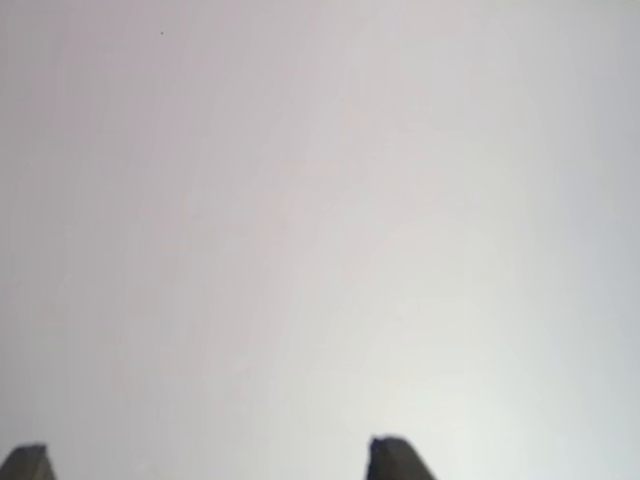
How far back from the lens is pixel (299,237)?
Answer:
Around 71.9 centimeters
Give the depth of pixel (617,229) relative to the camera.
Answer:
Around 80.6 centimeters
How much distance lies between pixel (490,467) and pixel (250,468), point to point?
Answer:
Around 24.3 centimeters
